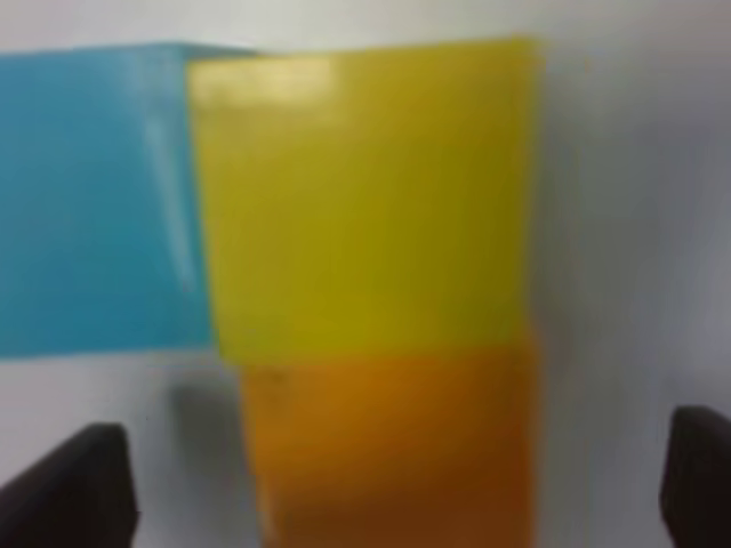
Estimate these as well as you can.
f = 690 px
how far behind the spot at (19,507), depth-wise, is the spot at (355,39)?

3.0 cm

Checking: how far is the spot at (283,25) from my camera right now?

11.9 cm

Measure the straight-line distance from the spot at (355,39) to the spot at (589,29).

3.9 cm

